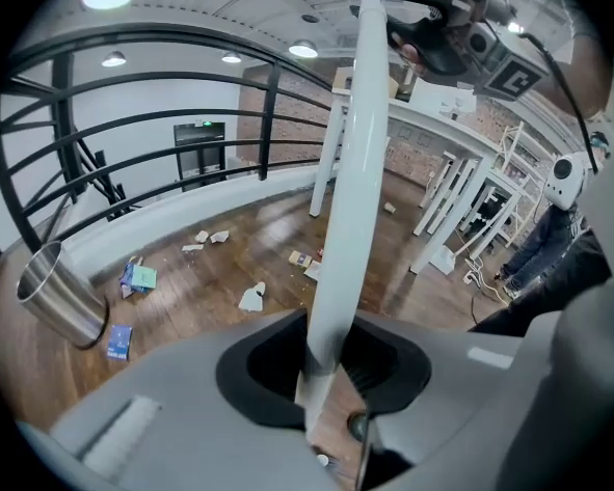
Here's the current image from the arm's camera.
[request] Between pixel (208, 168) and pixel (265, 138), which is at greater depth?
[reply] pixel (208, 168)
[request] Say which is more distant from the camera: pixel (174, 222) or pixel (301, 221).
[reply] pixel (301, 221)
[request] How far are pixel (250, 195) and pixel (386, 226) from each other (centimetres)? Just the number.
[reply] 105.2
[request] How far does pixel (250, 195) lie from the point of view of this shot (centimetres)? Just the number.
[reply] 103.6
